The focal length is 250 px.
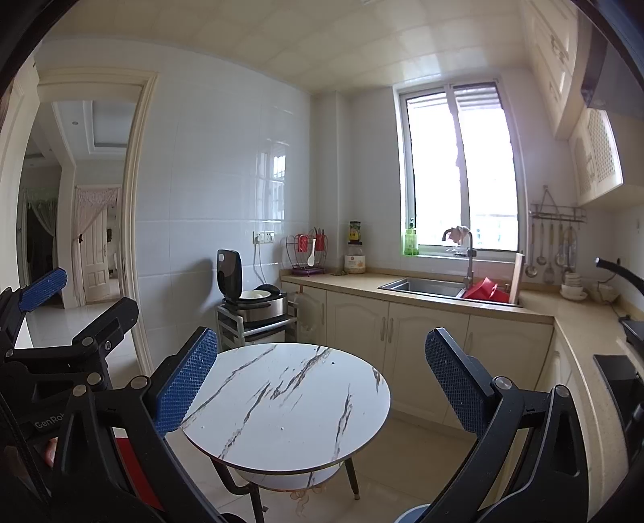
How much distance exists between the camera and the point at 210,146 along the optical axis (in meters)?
1.287

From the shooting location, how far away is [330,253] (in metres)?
1.895

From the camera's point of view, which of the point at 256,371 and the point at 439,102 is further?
the point at 439,102

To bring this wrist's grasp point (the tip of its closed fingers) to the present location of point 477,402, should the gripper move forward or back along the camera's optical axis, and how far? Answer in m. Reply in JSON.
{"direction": "back", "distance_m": 0.063}

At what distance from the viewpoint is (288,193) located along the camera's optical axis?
5.796ft

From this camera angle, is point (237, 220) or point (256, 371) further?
point (237, 220)

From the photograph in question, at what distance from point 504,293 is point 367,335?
79.4cm

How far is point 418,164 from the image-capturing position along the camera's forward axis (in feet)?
5.508

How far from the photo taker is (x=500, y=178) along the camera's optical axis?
50.52 inches

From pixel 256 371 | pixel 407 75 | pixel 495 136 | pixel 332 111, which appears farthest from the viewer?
pixel 332 111

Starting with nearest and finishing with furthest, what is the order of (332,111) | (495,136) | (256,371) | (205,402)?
(205,402), (256,371), (495,136), (332,111)

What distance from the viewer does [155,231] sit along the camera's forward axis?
1.103m

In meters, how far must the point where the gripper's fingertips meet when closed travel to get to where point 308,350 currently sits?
0.720

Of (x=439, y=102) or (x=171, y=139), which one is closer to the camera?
(x=171, y=139)

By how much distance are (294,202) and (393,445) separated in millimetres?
1731

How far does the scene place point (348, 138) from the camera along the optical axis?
187.3cm

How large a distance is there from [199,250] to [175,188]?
0.379m

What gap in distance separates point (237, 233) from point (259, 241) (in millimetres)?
177

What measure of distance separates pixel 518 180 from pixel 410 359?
1.335 m

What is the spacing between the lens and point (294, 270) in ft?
5.876

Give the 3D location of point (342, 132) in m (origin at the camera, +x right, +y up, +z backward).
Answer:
(0.187, 1.029, -1.824)

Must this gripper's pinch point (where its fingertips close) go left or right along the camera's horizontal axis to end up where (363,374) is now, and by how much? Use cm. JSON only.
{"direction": "right", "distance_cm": 12.1}

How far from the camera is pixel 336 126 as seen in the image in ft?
5.861

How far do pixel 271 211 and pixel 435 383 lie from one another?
1.470 metres

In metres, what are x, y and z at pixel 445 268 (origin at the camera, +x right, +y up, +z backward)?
(0.840, -0.064, -1.502)

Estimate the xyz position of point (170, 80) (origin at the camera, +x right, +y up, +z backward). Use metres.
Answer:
(-0.902, 1.075, -0.996)

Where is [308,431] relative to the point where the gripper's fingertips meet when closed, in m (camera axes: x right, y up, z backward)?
(-0.024, -0.310, -0.281)
